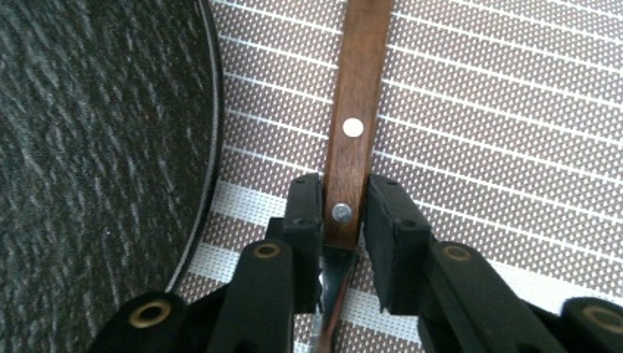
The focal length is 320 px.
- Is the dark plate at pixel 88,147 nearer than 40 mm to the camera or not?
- no
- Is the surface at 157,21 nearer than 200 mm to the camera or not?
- yes
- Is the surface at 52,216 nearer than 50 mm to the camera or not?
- no
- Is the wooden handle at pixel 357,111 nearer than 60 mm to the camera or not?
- no
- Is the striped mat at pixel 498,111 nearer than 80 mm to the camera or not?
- no
